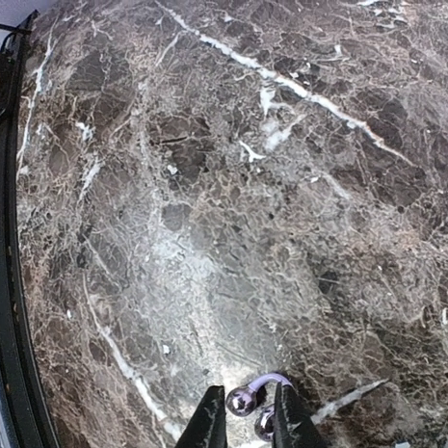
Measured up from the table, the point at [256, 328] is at 0 millimeters.
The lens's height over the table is 139 millimeters.
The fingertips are 39 millimeters off the table.
